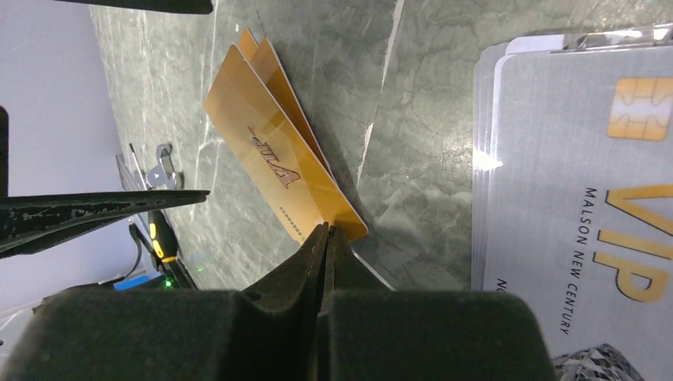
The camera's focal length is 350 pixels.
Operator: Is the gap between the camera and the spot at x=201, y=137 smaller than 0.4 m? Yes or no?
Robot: yes
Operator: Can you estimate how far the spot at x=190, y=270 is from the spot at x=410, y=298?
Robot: 0.44 m
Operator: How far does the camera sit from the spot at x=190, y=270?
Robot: 0.42 m
